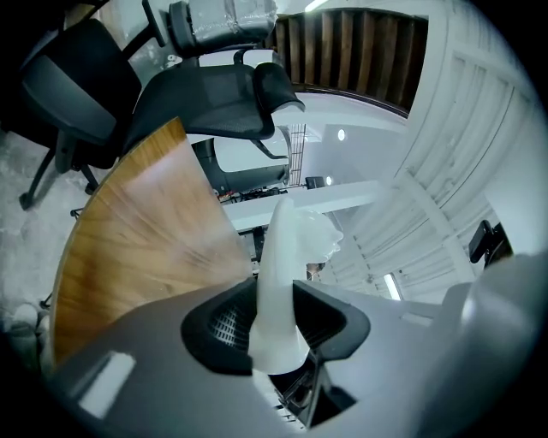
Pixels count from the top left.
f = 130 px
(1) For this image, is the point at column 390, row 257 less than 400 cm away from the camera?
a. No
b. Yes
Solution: b
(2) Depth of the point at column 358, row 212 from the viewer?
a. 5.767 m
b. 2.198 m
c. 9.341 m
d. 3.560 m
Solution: b
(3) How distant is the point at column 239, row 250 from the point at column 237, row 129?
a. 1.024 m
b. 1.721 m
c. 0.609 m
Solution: c
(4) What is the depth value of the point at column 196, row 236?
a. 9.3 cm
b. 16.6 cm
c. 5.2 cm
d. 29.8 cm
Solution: d
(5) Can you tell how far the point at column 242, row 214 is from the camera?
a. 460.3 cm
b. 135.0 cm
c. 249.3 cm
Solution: b
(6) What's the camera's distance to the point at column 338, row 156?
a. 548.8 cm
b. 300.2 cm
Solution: a
